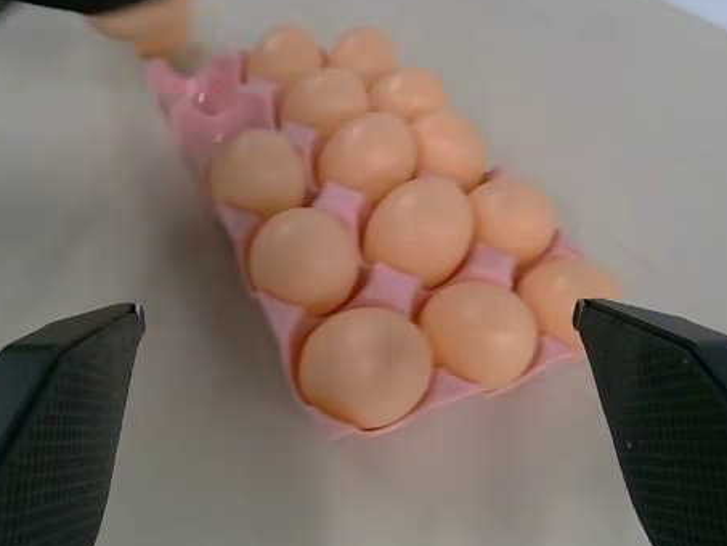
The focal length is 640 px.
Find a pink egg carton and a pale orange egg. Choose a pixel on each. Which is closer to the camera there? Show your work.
Pink egg carton: at (209, 105), depth ≈ 31.7 cm
Pale orange egg: at (366, 360), depth ≈ 19.8 cm
Compare the depths: 19.8 < 31.7
Closer: pale orange egg
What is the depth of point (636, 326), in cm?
8.5
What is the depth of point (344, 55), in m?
0.340
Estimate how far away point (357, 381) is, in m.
0.195
